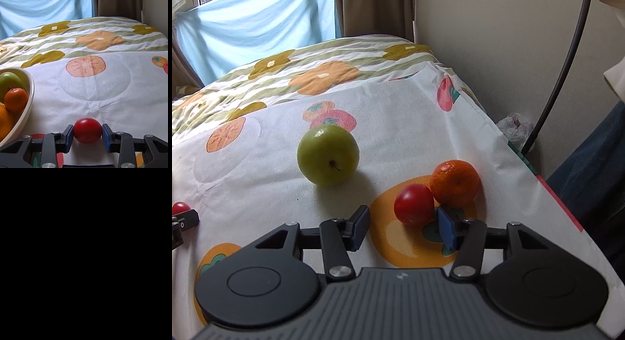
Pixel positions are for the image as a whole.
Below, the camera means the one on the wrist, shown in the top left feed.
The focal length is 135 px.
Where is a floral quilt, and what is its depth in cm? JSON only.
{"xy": [72, 41], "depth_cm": 77.0}
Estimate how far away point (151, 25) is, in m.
1.088
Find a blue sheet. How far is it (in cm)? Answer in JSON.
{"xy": [33, 3], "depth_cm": 109.3}
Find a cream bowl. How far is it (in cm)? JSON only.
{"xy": [30, 99], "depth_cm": 16.8}
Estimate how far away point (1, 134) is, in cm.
13.8
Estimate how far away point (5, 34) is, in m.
1.240
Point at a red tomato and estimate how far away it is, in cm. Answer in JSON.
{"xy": [88, 130], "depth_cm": 13.6}
